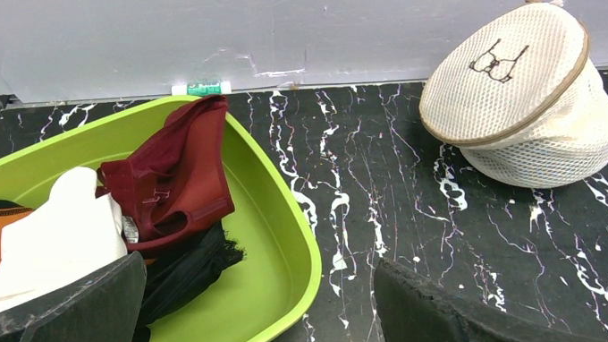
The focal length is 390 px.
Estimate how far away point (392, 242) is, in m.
0.407
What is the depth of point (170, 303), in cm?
31.2
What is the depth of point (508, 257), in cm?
39.3
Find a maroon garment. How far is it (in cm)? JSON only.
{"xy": [164, 183], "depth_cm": 37.3}
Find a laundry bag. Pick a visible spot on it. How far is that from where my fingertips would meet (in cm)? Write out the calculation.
Where the fingertips would meet: pixel (257, 267), depth: about 14.9 cm
Laundry bag: pixel (515, 105), depth: about 35.7 cm
Ahead = object depth - fingertip depth = 35.7 - 14.9 = 20.8 cm
Right of the fingertips: about 23.9 cm
Down from the fingertips: about -12.5 cm
Total distance = sqrt(ahead^2 + right^2 + down^2) = sqrt(20.8^2 + 23.9^2 + (-12.5)^2) = 34.1 cm
